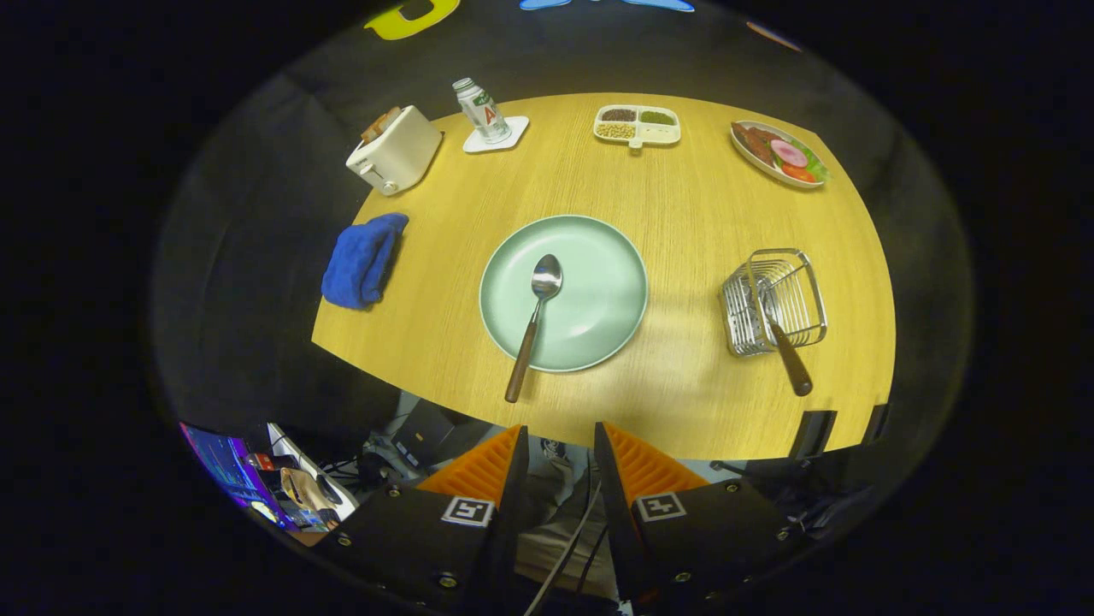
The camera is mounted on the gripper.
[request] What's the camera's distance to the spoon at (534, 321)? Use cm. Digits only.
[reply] 33
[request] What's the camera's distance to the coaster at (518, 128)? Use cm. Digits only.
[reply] 47
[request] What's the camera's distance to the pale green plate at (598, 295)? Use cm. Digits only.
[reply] 34
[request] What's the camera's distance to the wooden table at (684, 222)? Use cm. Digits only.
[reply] 33
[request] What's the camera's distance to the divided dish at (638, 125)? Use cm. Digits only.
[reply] 38
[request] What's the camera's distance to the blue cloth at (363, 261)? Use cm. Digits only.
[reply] 39
